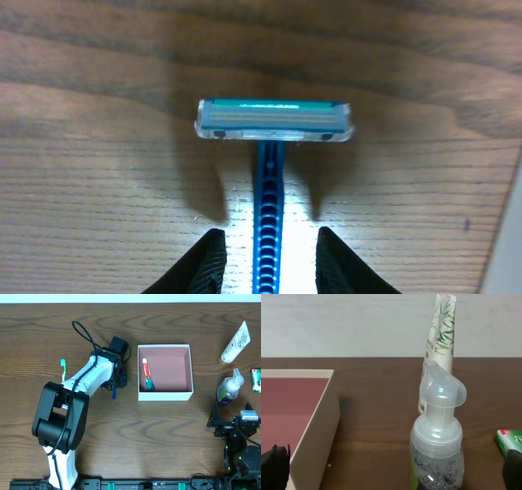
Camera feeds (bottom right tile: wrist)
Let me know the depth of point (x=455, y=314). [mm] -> Around 554 millimeters.
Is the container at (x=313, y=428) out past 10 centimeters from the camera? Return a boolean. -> True
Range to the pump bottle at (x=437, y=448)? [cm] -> Around 16.2 centimeters.
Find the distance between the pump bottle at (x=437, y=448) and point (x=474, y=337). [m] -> Around 0.504 meters.
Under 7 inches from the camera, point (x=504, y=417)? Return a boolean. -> False
